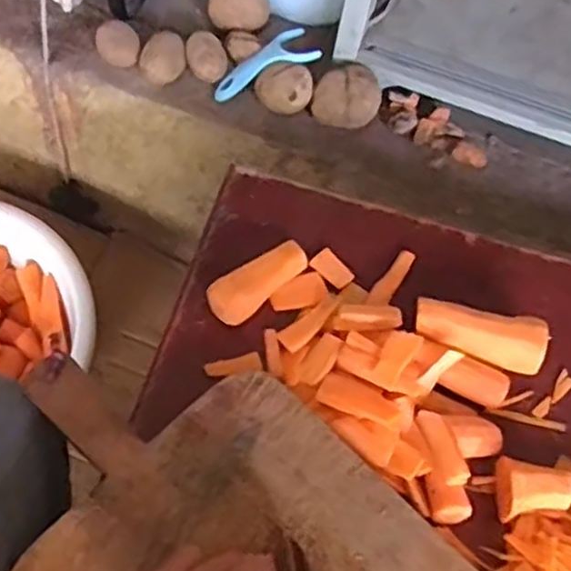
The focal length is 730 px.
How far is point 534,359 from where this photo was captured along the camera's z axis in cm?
55.0

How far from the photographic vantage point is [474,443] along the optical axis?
1.725ft

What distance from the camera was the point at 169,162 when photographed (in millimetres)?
868

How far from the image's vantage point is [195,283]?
0.589 meters

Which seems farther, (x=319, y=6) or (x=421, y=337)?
(x=319, y=6)

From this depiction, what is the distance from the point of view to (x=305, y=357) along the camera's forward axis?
55.4cm

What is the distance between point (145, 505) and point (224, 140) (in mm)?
458

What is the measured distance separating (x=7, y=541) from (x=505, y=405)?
0.375m

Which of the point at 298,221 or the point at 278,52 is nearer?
the point at 298,221

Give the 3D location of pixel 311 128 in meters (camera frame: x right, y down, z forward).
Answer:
(0.028, -0.171, 0.795)

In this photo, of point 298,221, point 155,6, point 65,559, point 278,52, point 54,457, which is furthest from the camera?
point 155,6

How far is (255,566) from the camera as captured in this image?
1.363 feet

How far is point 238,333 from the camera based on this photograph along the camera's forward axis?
1.863 ft

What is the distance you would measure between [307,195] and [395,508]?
27.2 centimetres

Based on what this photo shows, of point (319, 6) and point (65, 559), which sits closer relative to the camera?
point (65, 559)

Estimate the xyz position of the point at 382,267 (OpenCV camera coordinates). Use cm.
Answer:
(8.0, -1.5, 60.9)

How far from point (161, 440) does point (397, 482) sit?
6.70 inches

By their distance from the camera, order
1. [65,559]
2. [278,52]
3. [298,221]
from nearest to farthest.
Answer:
[65,559], [298,221], [278,52]

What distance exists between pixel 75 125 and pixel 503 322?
0.575 m

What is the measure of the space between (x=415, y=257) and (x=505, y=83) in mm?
302

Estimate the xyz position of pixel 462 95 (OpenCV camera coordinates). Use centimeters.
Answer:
(19.1, -20.5, 80.2)

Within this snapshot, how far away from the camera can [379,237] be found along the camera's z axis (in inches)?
24.38

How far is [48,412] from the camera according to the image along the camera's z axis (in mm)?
497
